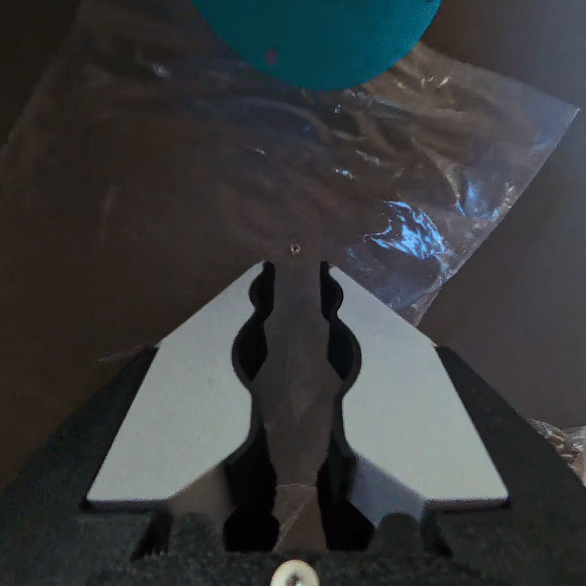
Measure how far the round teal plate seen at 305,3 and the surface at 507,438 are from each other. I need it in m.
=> about 0.118 m
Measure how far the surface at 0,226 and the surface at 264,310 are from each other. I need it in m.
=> about 0.108 m
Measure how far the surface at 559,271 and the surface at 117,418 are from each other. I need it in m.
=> about 0.195 m
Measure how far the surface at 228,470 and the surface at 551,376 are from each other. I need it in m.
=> about 0.185 m
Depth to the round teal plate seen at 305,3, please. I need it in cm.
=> about 11.2 cm
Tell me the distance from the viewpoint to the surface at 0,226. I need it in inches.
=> about 6.1 in
